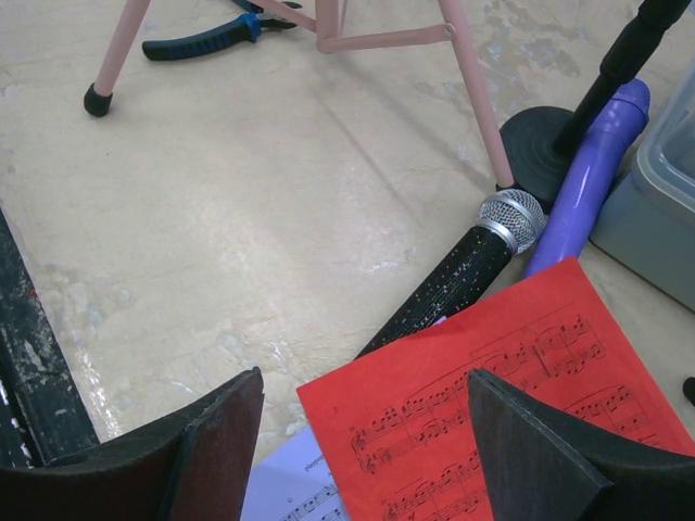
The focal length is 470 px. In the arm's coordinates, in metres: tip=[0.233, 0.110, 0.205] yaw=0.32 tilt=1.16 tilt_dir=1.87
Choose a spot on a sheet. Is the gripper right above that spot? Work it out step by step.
Sheet: pixel (388, 411)
Spot straight below the gripper: (350, 430)
Error right in the image ≈ 0.024 m
Error up in the image ≈ 0.011 m
Image right, in the arm's axes = (cos(yaw), sin(yaw)) = (cos(0.32), sin(0.32)) = (0.949, 0.315)
Image up, in the arm's axes = (-sin(yaw), cos(yaw)) = (-0.315, 0.949)
Move = error right · image right + error up · image up = 0.024 · (0.949, 0.315) + 0.011 · (-0.315, 0.949) = (0.019, 0.018) m
Goal = tip + move = (0.233, 0.110) + (0.019, 0.018) = (0.252, 0.128) m
Distance to move = √(0.019² + 0.018²) = 0.026 m
Lined up (within 0.02 m)? 0.026 ≥ 0.02, so no
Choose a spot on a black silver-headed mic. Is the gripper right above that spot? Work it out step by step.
Black silver-headed mic: pixel (506, 230)
Spot straight below the gripper: (350, 430)
Error right in the image ≈ 0.115 m
Error up in the image ≈ 0.140 m
Image right, in the arm's axes = (cos(yaw), sin(yaw)) = (cos(0.32), sin(0.32)) = (0.949, 0.315)
Image up, in the arm's axes = (-sin(yaw), cos(yaw)) = (-0.315, 0.949)
Move = error right · image right + error up · image up = 0.115 · (0.949, 0.315) + 0.140 · (-0.315, 0.949) = (0.065, 0.169) m
Goal = tip + move = (0.233, 0.110) + (0.065, 0.169) = (0.298, 0.279) m
Distance to move = √(0.065² + 0.169²) = 0.181 m
Lined up (within 0.02 m)? 0.181 ≥ 0.02, so no
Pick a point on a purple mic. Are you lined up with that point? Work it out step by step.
Purple mic: pixel (621, 122)
Spot straight below the gripper: (350, 430)
Error right in the image ≈ 0.215 m
Error up in the image ≈ 0.231 m
Image right, in the arm's axes = (cos(yaw), sin(yaw)) = (cos(0.32), sin(0.32)) = (0.949, 0.315)
Image up, in the arm's axes = (-sin(yaw), cos(yaw)) = (-0.315, 0.949)
Move = error right · image right + error up · image up = 0.215 · (0.949, 0.315) + 0.231 · (-0.315, 0.949) = (0.131, 0.287) m
Goal = tip + move = (0.233, 0.110) + (0.131, 0.287) = (0.364, 0.397) m
Distance to move = √(0.131² + 0.287²) = 0.315 m
Lined up (within 0.02 m)? 0.315 ≥ 0.02, so no
